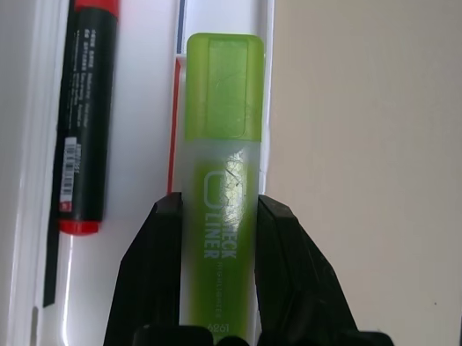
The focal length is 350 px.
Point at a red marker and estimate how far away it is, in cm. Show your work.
Position in the image: (86, 123)
Endpoints: (67, 105), (109, 108)
Apparent size = sqrt((109 - 67)^2 + (108 - 105)^2) = 42 px
Real size: about 1.7 cm
Depth = focal length * real size / apparent size = 350 * 1.7 / 42 = 14.2 cm
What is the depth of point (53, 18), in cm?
14.2
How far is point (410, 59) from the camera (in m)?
0.144
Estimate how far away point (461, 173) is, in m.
0.138
